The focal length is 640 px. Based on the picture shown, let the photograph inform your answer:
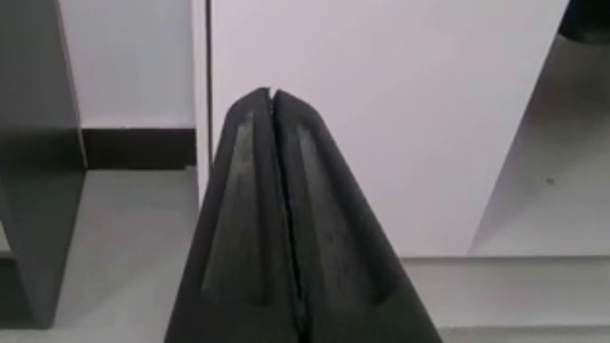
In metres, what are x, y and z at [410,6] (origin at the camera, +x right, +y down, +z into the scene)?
(0.070, -0.112, 0.442)

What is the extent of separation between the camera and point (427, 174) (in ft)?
1.810

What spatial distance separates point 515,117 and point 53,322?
20.02 inches

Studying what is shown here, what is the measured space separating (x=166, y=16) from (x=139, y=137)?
185mm

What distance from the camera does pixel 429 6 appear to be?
44.4 centimetres

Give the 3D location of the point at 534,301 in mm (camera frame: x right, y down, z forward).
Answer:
(247, 140, 739)

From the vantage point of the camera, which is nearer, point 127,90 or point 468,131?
point 468,131

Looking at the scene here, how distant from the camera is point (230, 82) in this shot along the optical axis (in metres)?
0.471

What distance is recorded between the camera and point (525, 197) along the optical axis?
69.5cm

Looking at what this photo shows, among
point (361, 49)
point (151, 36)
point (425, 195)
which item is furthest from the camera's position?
point (151, 36)

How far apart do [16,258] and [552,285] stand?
572 millimetres

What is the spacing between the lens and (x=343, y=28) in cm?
44.9

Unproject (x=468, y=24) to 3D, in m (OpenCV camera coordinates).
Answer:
(0.112, -0.103, 0.457)

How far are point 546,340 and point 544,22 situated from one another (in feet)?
1.345

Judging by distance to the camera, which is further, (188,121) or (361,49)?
(188,121)

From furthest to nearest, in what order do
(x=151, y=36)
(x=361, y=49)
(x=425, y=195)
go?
(x=151, y=36), (x=425, y=195), (x=361, y=49)

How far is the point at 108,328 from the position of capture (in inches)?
26.75

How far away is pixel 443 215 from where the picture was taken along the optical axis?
59.1 cm

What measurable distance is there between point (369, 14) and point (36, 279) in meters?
0.424

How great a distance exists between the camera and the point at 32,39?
23.44 inches

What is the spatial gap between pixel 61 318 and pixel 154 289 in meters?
0.108

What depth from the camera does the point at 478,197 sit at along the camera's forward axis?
576 mm

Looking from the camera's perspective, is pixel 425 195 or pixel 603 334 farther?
pixel 603 334
